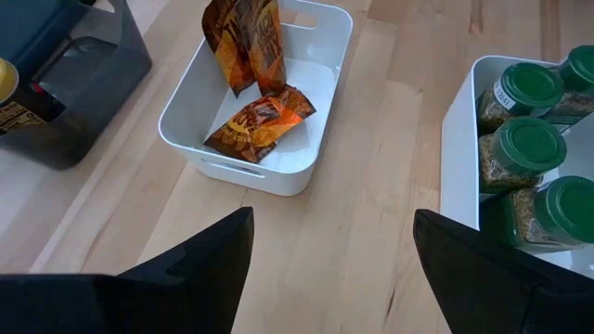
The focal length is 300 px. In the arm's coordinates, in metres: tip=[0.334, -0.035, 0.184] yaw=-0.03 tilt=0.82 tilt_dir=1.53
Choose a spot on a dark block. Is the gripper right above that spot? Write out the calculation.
Dark block: pixel (65, 84)
Going straight down, the gripper lands at: (309, 283)
Gap right in the picture: about -0.300 m
Gap up in the picture: about 0.230 m
Picture right, in the arm's axes = (cos(yaw), sin(yaw)) = (cos(-0.03), sin(-0.03)) = (1.000, -0.030)
Picture up, in the arm's axes = (-sin(yaw), cos(yaw)) = (0.030, 1.000)
Move = gap right * picture right + gap up * picture up = -0.300 * (1.000, -0.030) + 0.230 * (0.030, 1.000) = (-0.293, 0.239) m
New position = tip + move = (0.334, -0.035) + (-0.293, 0.239) = (0.041, 0.204) m
Distance to move = sqrt((-0.293)^2 + 0.239^2) = 0.378 m
Lined up (within 0.02 m)? 0.378 >= 0.02, so no
